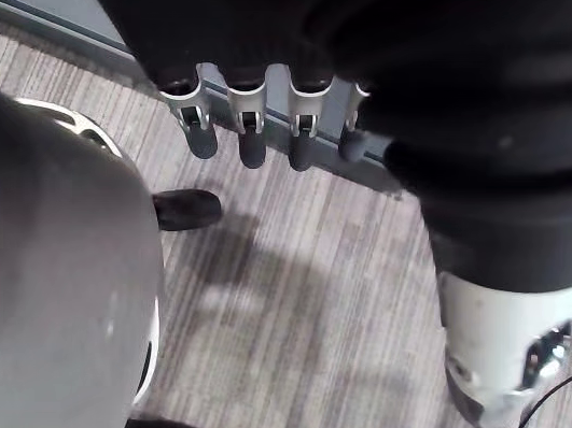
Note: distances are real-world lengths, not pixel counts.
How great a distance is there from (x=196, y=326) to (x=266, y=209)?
0.248 meters

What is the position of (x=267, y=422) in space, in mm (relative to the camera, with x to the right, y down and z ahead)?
(-34, 388, 579)

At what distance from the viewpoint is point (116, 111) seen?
0.567 metres

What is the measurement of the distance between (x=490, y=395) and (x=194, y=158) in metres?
0.561

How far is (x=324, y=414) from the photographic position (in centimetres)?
60.8

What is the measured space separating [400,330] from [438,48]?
701mm

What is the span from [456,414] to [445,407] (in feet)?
0.112

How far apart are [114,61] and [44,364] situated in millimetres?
502

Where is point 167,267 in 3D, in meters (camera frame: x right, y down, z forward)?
(-0.207, 0.094, 0.567)

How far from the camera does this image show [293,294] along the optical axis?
618 mm

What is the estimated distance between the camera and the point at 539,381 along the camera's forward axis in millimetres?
101

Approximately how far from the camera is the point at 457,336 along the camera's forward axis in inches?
3.85

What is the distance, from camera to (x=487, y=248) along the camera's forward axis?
0.235ft

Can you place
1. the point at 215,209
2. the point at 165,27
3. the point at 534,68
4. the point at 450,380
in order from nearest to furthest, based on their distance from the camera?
the point at 534,68 < the point at 165,27 < the point at 450,380 < the point at 215,209

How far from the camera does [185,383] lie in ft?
1.815

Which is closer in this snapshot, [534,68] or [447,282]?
[534,68]

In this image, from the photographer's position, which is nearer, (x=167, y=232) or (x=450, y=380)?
(x=450, y=380)

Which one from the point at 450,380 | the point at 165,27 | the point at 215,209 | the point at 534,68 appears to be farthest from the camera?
the point at 215,209

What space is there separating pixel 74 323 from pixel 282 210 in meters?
0.507

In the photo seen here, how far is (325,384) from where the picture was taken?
615 mm

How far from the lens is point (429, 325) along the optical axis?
2.243ft

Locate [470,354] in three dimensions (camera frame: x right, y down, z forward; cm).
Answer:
(5.8, 4.4, 9.9)
